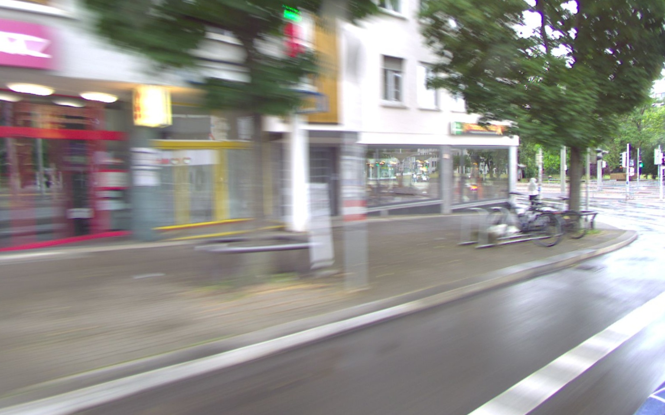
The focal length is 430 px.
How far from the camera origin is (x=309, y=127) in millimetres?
13060

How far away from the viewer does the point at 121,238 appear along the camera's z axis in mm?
9628

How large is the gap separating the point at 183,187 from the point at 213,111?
6.01 metres

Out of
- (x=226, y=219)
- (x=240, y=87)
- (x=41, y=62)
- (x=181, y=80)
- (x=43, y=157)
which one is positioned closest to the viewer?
(x=240, y=87)

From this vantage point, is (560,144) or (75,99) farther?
(560,144)

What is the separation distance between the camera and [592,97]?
9613 mm

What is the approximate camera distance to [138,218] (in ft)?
29.7

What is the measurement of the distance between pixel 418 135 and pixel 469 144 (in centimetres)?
307

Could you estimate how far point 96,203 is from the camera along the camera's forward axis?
9.82m

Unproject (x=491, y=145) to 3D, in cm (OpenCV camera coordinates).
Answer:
(696, -262, 1899)

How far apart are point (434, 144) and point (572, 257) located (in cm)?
881

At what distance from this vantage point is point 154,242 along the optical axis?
8504 millimetres

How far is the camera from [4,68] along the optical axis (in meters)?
6.77

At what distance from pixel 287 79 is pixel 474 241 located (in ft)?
20.8

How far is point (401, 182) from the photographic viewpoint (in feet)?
80.8

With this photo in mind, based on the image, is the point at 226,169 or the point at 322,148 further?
the point at 322,148

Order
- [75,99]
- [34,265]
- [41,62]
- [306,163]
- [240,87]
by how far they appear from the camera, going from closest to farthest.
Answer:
[240,87]
[34,265]
[41,62]
[75,99]
[306,163]

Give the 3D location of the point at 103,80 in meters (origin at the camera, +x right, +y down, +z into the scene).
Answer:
(-4.35, -2.32, 7.92)

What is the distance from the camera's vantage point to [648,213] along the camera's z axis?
2021 centimetres

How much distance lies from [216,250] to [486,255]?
16.2ft

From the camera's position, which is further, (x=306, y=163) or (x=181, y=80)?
(x=306, y=163)

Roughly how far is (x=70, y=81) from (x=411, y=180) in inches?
793

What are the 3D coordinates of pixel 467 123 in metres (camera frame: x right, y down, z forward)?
(5.47, -3.30, 17.53)
